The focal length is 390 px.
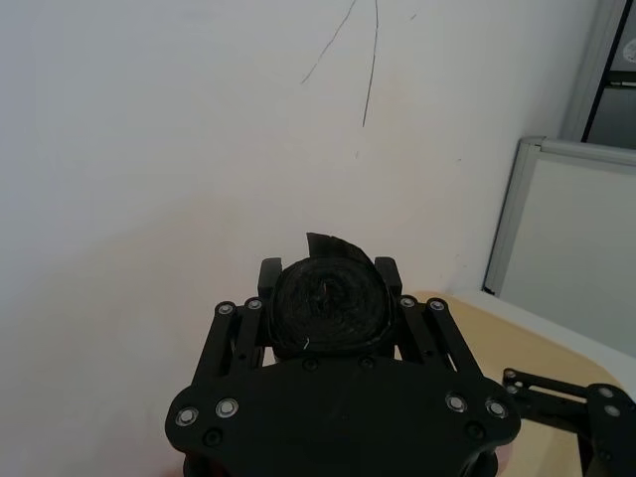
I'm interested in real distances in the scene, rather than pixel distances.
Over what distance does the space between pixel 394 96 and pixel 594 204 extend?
17.29 inches

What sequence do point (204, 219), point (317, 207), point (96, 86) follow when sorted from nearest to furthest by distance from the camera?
1. point (96, 86)
2. point (204, 219)
3. point (317, 207)

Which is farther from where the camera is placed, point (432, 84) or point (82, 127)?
point (432, 84)

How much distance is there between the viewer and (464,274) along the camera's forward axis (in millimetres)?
642

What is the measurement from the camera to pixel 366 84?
0.985 feet

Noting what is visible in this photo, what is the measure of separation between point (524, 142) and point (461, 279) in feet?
0.783

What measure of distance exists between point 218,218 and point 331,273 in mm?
112

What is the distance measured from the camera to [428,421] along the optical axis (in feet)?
0.350

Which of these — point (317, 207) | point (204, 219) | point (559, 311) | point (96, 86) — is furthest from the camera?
point (559, 311)

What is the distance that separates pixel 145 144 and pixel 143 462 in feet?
0.759

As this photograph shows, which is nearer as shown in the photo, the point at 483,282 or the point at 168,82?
the point at 168,82

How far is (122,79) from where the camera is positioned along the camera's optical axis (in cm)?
17.8

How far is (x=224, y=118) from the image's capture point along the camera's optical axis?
0.222 m

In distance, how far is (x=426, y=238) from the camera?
482 millimetres

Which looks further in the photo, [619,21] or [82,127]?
[619,21]

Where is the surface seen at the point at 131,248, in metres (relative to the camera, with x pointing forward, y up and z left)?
(0.214, -0.009, 0.103)

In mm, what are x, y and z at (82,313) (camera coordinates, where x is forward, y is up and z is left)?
(207, -43, 126)

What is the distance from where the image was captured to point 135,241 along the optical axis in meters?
0.214

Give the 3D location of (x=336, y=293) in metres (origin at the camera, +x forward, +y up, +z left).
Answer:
(0.157, -0.024, -0.007)

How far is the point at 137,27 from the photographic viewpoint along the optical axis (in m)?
0.174

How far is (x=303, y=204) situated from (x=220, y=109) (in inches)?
4.02

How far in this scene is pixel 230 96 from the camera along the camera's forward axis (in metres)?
0.220

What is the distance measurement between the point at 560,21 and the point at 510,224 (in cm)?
31.2
